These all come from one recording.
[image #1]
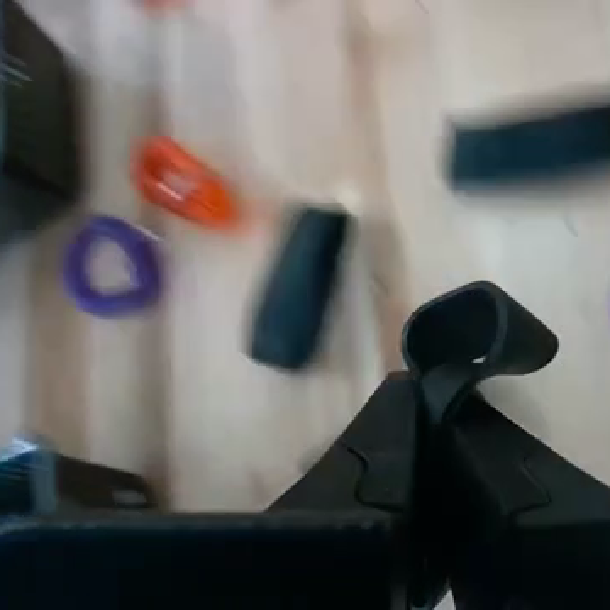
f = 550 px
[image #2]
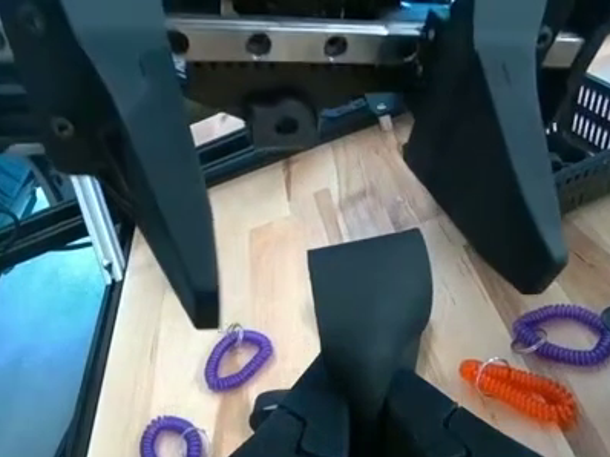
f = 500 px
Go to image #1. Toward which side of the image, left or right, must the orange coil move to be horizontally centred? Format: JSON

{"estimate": "right"}

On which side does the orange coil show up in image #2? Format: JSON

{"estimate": "right"}

